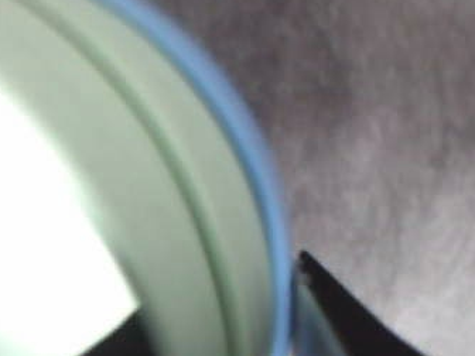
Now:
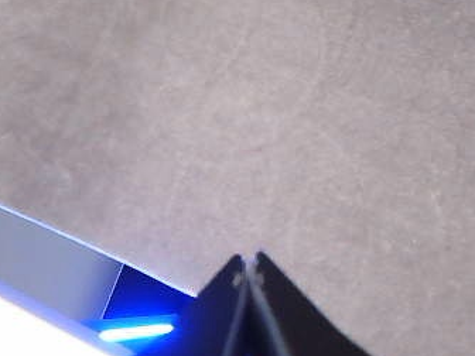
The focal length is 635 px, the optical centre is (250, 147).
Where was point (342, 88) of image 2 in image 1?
[431, 294]
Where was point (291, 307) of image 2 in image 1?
on the gripper
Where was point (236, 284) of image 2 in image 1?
on the gripper
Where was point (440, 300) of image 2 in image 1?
out of view
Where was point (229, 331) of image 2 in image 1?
on the gripper
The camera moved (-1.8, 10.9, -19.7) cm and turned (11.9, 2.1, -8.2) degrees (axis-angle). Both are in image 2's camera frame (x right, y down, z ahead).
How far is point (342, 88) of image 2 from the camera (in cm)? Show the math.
Same point in image 1: (431, 294)
Lens distortion: small
Corrected for the turn = (431, 294) rotated by (-11.9, -2.1, 8.2) degrees = (385, 465)
Disparity in y = 465 - 88 = 377 px
Pixels from centre = 465 - 147 = 318 px
Depth = (focal length * move down - pixels from centre * move ahead) / disparity = (635 * 10.9 - 318 * (-19.7)) / 377 = (6921.5 - (-6264.6)) / 377 = 13186.1 / 377 = 35.0 cm
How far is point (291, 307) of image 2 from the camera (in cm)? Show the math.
Same point in image 1: it moves with the camera, so can't triangulate
Estimated depth: about 10.4 cm
